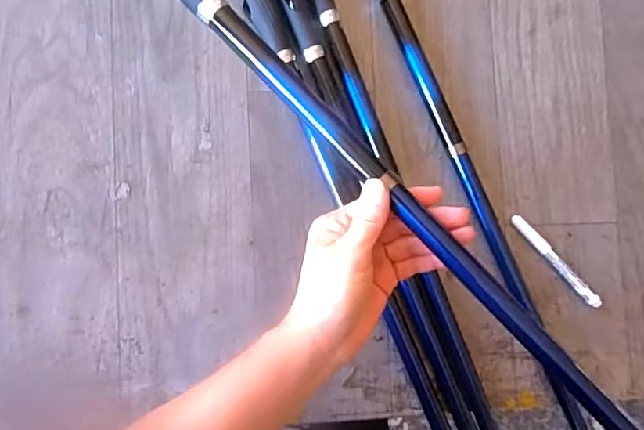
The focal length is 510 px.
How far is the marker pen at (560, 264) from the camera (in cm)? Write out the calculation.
Opposite edges: (511, 215), (600, 309)
True size across the line of sight ≈ 12.9 cm
Size in the image = √((600 − 511)² + (309 − 215)²) = 129 px
Depth = focal length × true size ÷ size in the image = 510 × 12.9 ÷ 129 = 51.0 cm
